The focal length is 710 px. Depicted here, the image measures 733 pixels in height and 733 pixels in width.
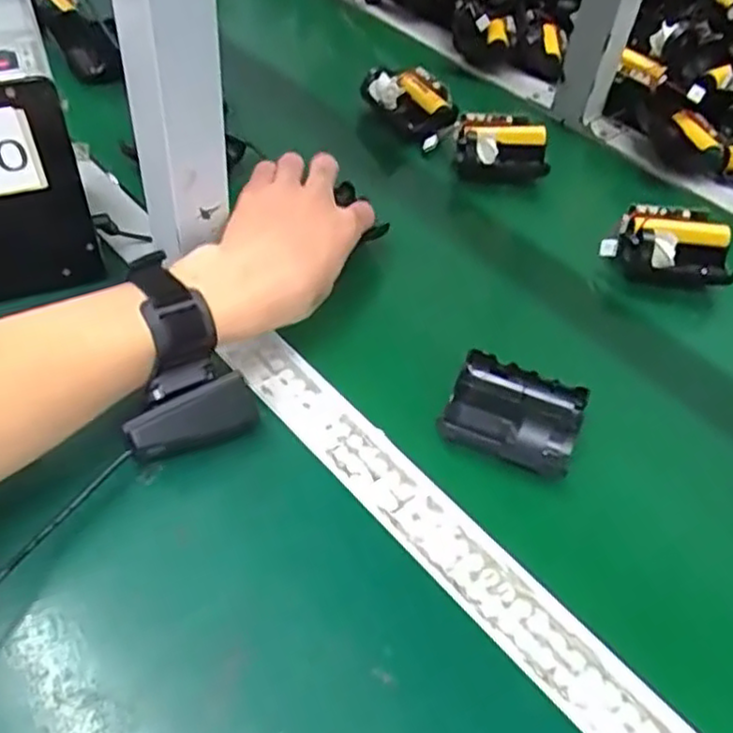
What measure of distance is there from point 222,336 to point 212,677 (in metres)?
0.17

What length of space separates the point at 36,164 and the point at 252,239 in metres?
0.13

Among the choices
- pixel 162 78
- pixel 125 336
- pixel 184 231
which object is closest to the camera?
pixel 125 336

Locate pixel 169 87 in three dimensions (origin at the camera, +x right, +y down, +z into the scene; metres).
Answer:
(-0.110, -0.155, 0.396)

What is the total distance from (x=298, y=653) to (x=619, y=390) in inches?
12.58

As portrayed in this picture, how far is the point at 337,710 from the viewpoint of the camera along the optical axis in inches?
12.78

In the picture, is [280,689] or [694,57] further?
[694,57]

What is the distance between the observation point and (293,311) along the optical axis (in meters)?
0.42

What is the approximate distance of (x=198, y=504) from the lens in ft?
1.27

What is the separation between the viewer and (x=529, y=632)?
0.35 m

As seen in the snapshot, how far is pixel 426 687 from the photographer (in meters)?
0.34

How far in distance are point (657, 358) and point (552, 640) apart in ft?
0.85

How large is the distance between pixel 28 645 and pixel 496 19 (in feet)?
2.34

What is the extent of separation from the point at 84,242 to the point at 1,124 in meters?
0.09

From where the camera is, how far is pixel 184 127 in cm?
40.2

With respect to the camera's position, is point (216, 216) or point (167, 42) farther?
point (216, 216)

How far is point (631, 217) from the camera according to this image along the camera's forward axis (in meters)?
0.56

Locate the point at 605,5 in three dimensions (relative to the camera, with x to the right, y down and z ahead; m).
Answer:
(0.209, -0.315, 0.619)

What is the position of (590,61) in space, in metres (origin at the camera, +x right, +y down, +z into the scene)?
(0.205, -0.279, 0.649)

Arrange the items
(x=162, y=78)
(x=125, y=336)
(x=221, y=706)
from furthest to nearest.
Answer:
(x=162, y=78)
(x=125, y=336)
(x=221, y=706)

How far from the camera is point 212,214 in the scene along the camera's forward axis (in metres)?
0.44

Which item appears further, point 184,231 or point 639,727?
point 184,231

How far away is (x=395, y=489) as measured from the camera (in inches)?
15.95
